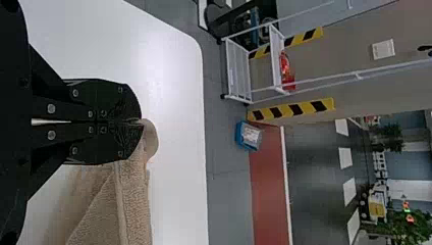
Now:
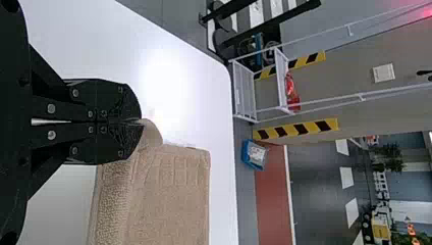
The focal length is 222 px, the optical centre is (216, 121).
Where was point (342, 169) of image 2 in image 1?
[341, 150]
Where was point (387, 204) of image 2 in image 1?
[385, 183]
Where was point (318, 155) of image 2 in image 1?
[316, 136]
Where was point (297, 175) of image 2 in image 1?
[294, 155]
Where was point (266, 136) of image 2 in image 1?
[261, 117]
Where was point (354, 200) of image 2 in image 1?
[351, 180]
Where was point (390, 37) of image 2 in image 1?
[392, 10]
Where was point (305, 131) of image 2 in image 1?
[299, 111]
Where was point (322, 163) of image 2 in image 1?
[320, 144]
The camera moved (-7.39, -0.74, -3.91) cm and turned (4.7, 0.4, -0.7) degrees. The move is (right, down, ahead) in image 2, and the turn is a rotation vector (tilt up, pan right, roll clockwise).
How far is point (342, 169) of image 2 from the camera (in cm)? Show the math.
In image 1: (341, 150)
Lens distortion: small
Corrected for the turn = (341, 150) rotated by (-4.7, -0.4, 0.7) degrees = (340, 170)
Parallax in x = 340 − 342 = -2 px, too small to triangulate
Depth ≈ 594.2 cm
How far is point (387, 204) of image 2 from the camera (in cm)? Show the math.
In image 1: (385, 183)
Lens distortion: small
Corrected for the turn = (385, 183) rotated by (-4.7, -0.4, 0.7) degrees = (386, 205)
Parallax in x = 386 − 387 = -1 px, too small to triangulate
Depth ≈ 1093.3 cm
